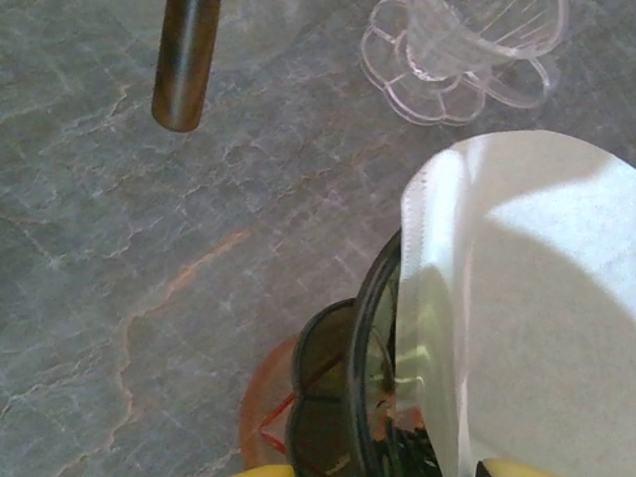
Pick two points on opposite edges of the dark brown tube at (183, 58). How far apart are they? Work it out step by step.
True size ≈ 2.1 cm
Edge pixels: (160, 54), (210, 63)
Apparent size = sqrt((210 - 160)^2 + (63 - 54)^2) = 51 px
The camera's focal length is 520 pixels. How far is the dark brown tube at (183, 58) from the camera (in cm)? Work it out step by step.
Distance = focal length * true size / apparent size = 520 * 2.1 / 51 = 21.4 cm
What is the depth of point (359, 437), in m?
0.101
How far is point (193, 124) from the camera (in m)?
0.241
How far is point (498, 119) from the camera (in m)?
0.369
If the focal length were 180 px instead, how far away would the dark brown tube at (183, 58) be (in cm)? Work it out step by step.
Distance = focal length * true size / apparent size = 180 * 2.1 / 51 = 7.4 cm
